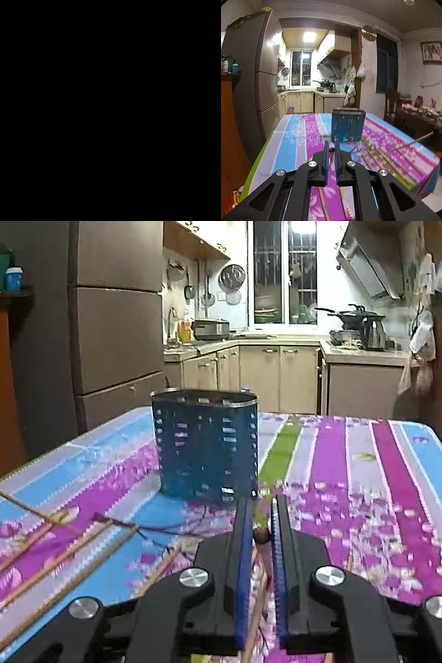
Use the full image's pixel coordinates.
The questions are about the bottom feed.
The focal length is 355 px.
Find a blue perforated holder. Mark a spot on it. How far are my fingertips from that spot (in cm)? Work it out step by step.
Where the fingertips would meet: at (265, 521), depth ≈ 12.9 cm
Blue perforated holder: at (205, 449), depth ≈ 44.1 cm
Ahead = object depth - fingertip depth = 44.1 - 12.9 = 31.2 cm
Right of the fingertips ≈ -7.3 cm
Down from the fingertips ≈ -0.5 cm
Total distance = √(ahead² + right² + down²) = √(31.2² + (-7.3)² + (-0.5)²) = 32.0 cm
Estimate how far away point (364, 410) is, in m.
1.87
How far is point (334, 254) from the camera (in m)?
3.39
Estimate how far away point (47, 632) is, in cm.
5.5
